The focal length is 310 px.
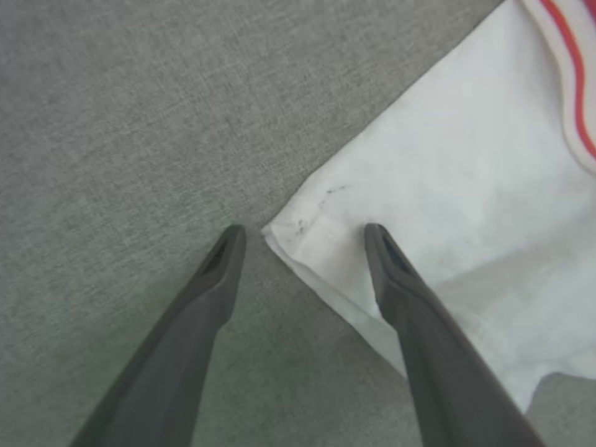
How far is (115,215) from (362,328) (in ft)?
0.294

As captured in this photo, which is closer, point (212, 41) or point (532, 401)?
point (212, 41)

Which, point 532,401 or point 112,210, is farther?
point 532,401

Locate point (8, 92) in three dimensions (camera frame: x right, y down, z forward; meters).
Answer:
(-0.092, -0.042, 0.089)

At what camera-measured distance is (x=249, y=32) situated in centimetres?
9.6

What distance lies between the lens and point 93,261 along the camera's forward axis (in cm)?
9.4

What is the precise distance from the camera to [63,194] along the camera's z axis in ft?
0.302

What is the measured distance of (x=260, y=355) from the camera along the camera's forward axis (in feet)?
0.336

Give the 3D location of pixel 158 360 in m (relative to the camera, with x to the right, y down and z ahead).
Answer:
(-0.028, 0.028, 0.061)

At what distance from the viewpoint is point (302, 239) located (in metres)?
0.100

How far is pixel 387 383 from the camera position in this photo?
109mm

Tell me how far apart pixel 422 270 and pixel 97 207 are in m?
0.110

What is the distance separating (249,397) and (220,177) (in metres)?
0.074

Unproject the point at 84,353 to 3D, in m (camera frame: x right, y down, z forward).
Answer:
(-0.069, 0.042, 0.096)

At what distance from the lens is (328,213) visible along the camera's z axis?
101mm

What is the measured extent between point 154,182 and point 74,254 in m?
0.034

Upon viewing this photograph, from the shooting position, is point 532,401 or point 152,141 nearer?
point 152,141

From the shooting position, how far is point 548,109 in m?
0.108

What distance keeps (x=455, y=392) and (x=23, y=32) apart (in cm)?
15.3

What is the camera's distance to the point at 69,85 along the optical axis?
91mm

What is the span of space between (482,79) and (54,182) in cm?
14.6
